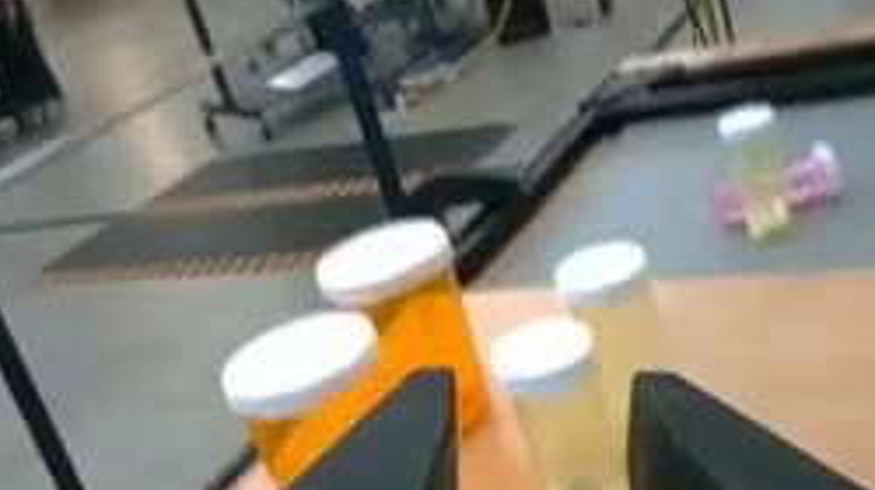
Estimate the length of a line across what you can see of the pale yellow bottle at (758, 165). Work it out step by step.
Real span ~ 6.8 cm
Endpoints: (741, 106), (779, 233)
Span in pixels = sqrt((779 - 741)**2 + (233 - 106)**2) = 133 px
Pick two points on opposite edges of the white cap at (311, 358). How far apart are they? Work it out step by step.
Real span ~ 5.0 cm
Endpoints: (227, 401), (371, 329)
Span in pixels = sqrt((371 - 227)**2 + (401 - 329)**2) = 161 px
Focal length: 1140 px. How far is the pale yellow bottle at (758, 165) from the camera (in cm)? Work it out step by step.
Depth = focal length * real span / span in pixels = 1140 * 6.8 / 133 = 58.3 cm
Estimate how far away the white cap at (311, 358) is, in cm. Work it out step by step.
Depth = focal length * real span / span in pixels = 1140 * 5.0 / 161 = 35.4 cm
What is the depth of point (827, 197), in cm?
59.2
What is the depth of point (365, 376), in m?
0.344
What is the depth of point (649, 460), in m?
0.097
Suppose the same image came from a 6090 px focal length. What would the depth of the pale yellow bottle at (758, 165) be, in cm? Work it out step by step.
Depth = focal length * real span / span in pixels = 6090 * 6.8 / 133 = 311.4 cm
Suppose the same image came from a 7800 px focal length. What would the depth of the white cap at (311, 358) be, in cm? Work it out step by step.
Depth = focal length * real span / span in pixels = 7800 * 5.0 / 161 = 242.2 cm
